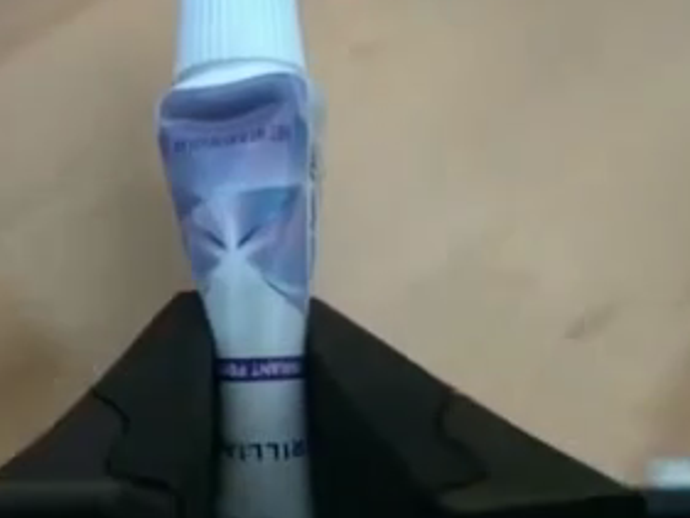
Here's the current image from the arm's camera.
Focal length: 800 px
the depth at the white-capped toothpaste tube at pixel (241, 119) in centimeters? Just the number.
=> 9.2
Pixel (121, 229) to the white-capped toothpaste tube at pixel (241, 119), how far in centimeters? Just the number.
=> 3.3
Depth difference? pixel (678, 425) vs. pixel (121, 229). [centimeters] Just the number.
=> 3.1
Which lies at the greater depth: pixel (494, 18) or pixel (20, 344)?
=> pixel (494, 18)
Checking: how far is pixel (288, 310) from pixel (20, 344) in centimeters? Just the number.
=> 4.2
